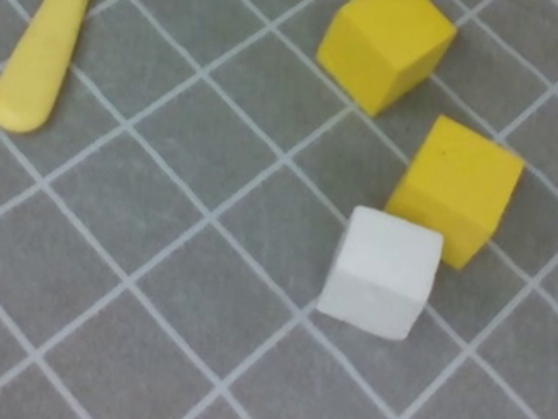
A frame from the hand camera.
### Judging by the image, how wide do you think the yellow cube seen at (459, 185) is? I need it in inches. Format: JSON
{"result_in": 1.4}

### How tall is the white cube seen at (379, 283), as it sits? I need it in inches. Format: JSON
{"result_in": 1.5}

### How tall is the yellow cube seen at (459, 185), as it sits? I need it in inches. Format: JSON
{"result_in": 1.5}

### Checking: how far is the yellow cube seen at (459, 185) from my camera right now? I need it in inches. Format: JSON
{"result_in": 14.6}

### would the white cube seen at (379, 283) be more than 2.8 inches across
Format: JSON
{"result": false}

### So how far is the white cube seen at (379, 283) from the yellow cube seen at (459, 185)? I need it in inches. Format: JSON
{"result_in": 2.0}

